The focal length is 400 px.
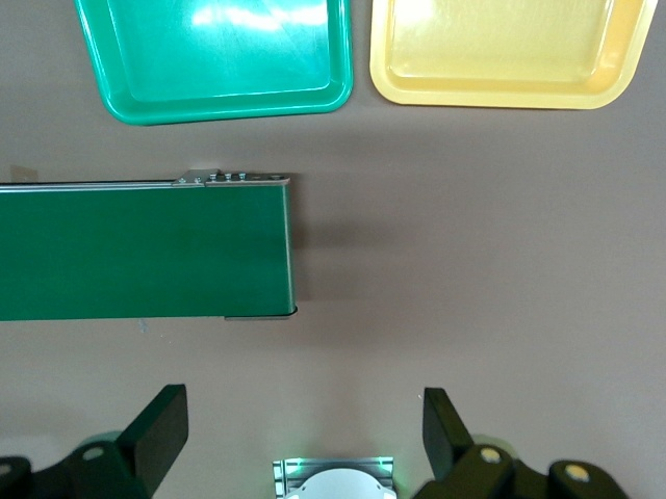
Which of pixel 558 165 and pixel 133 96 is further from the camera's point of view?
pixel 558 165

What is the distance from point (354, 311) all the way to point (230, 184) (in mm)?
239

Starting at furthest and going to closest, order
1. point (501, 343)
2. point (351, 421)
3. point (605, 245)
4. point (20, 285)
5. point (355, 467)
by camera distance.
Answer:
point (355, 467) → point (351, 421) → point (501, 343) → point (605, 245) → point (20, 285)

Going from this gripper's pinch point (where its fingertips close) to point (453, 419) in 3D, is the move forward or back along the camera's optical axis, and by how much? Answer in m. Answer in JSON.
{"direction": "back", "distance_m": 0.040}

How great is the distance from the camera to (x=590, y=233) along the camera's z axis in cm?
49.5

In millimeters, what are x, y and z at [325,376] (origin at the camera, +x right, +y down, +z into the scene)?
(-15, 182, 581)

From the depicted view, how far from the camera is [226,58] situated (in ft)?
1.338

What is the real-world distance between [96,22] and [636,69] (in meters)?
0.528

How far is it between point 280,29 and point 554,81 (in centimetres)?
29.0

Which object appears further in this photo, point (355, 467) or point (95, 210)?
point (355, 467)

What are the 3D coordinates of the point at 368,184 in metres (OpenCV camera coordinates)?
(0.038, -0.077, 0.465)

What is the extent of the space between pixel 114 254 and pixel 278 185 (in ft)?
0.619

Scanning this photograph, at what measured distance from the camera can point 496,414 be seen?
0.619 m

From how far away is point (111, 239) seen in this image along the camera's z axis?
0.413m

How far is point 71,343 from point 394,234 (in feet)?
1.526

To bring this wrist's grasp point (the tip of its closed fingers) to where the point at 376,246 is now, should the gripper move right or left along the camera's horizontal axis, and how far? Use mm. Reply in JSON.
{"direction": "right", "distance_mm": 61}

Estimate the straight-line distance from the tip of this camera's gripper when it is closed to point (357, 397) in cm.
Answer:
46.5

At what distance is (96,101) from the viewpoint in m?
0.423

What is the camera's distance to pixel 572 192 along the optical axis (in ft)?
1.553

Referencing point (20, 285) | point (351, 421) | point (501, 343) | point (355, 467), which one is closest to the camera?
point (20, 285)

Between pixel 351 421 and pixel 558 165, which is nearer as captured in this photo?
pixel 558 165

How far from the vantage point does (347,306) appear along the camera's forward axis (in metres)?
0.532

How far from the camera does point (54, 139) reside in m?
0.439

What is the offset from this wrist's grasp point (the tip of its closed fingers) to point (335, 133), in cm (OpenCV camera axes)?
(1.1, -18.9, 27.7)

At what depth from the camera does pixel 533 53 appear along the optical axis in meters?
0.411

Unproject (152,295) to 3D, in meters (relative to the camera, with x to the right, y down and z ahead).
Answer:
(-0.200, 0.049, 0.439)

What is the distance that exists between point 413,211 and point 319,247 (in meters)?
0.121
